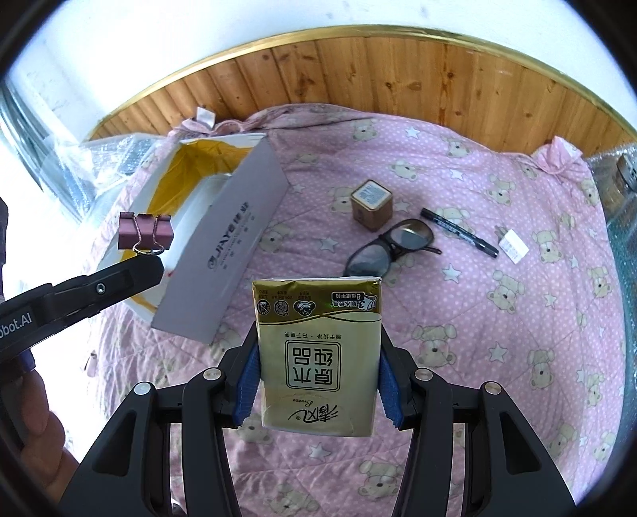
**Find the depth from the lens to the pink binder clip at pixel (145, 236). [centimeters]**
10.5

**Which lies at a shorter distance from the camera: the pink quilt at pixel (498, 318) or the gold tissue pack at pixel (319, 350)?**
gold tissue pack

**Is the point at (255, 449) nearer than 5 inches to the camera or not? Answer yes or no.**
No.

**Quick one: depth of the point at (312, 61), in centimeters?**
34.1

